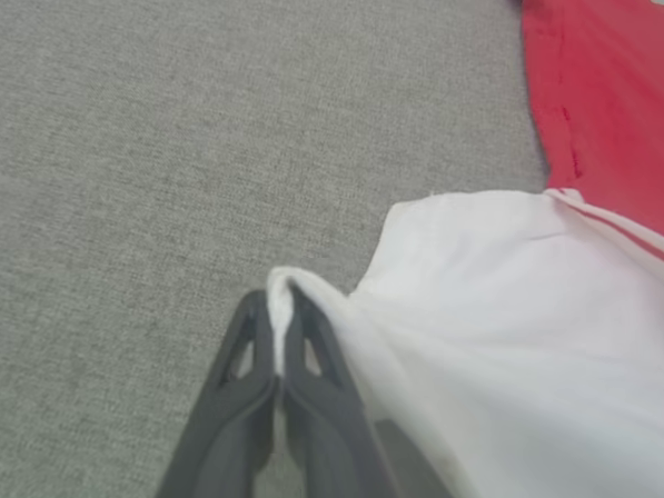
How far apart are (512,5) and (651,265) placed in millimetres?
203

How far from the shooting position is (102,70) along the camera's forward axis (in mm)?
205

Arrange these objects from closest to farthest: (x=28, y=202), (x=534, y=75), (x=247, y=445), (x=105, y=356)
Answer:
(x=247, y=445), (x=105, y=356), (x=28, y=202), (x=534, y=75)

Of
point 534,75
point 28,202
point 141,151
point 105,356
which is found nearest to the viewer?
point 105,356

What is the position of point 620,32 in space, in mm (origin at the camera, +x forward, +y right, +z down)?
(321, 166, -125)

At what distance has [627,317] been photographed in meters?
0.172

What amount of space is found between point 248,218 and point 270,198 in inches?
0.47

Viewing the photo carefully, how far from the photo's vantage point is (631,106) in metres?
0.262

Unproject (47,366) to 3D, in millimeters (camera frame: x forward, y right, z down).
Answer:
(135, -74, 31)

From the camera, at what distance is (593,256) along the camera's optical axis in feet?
0.613

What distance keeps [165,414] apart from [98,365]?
0.022 metres

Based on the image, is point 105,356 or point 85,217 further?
point 85,217

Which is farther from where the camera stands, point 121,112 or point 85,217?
point 121,112

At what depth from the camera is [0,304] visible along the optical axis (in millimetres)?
142

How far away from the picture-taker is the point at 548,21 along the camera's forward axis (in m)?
0.294

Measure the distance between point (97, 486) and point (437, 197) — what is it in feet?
0.453

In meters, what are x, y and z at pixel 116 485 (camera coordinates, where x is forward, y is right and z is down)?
(0.124, -0.051, 0.057)

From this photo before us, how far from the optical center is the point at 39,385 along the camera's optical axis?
13.2 centimetres

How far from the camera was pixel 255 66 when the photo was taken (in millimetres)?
226

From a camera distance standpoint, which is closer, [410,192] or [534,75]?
[410,192]

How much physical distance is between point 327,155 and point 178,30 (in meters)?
0.095

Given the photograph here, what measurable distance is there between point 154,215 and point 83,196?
2.3 cm

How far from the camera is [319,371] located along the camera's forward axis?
86mm
